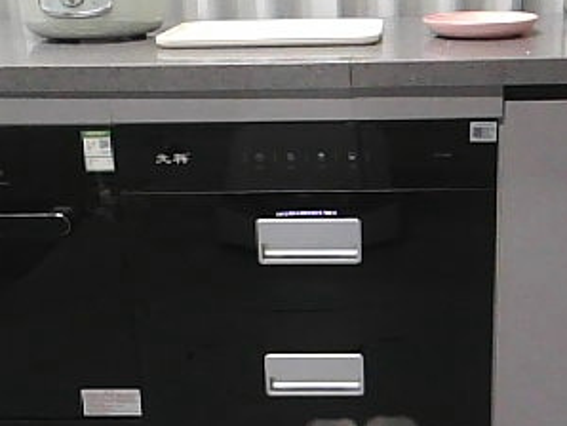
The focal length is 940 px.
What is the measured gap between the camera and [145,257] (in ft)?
5.020

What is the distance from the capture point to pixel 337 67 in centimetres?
138.9

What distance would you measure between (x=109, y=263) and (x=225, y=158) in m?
0.260

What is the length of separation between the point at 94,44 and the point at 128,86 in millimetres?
240

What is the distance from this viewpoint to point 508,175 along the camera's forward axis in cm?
141.4

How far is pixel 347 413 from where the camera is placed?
5.192 ft

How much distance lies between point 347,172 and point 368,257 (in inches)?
5.70

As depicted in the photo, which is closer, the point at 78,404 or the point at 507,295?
the point at 507,295

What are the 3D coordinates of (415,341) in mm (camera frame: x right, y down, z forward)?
(216, 211, 1523)

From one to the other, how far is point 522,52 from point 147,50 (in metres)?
0.600

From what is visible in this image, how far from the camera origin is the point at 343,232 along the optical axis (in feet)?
4.852

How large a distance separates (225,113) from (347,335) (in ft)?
1.348

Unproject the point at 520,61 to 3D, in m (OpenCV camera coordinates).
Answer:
(0.341, -0.218, 1.349)

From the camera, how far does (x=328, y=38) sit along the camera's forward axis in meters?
1.563

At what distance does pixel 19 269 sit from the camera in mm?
1553

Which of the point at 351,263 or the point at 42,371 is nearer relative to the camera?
the point at 351,263

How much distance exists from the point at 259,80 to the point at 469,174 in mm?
344

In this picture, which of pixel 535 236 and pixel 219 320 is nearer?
pixel 535 236

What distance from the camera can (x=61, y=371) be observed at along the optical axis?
63.39 inches

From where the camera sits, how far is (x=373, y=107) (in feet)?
4.615

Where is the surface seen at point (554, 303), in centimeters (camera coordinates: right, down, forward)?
(43.1, 14.4, 146.9)
